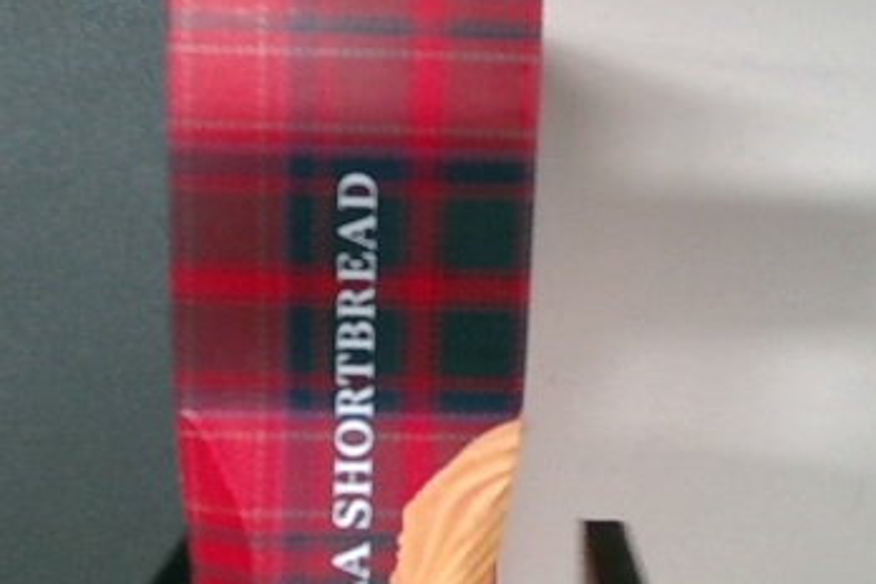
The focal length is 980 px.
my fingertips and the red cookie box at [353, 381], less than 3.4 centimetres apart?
no
